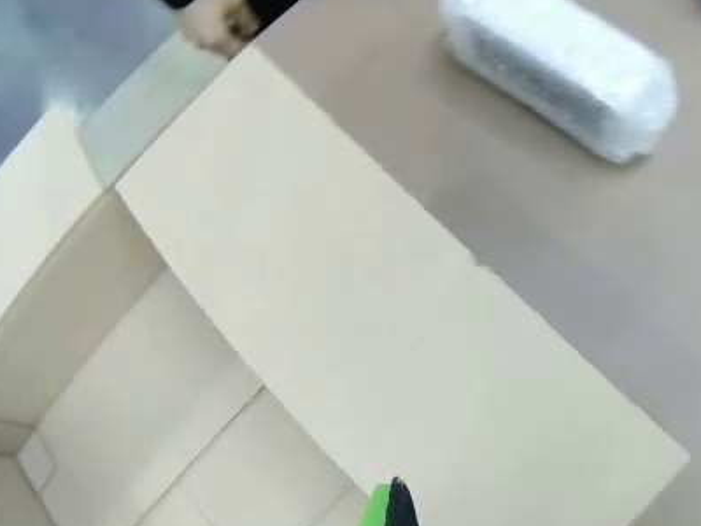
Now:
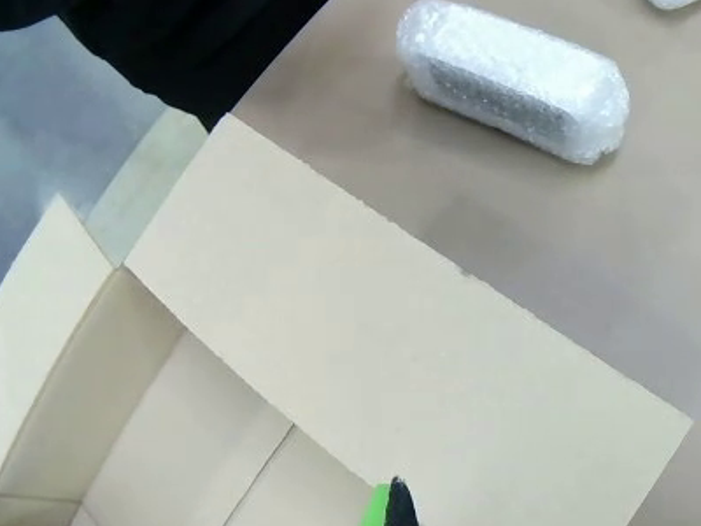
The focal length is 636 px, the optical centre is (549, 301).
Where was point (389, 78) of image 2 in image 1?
[427, 35]
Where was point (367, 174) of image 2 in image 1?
[385, 131]
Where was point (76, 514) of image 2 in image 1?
[28, 439]
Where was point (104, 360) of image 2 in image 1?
[80, 285]
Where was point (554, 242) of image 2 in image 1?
[570, 238]
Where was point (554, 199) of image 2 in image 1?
[578, 192]
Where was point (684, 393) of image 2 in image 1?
[677, 417]
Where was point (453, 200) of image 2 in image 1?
[471, 175]
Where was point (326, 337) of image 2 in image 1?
[321, 306]
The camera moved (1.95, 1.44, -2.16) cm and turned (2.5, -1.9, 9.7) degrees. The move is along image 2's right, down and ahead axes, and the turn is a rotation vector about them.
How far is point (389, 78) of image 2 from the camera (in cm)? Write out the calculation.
In image 1: (427, 35)
Lens distortion: too large to triangulate
Depth by eye ≈ 49.6 cm
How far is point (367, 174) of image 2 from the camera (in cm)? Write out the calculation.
In image 1: (385, 131)
Lens distortion: too large to triangulate
Depth by eye ≈ 47.3 cm
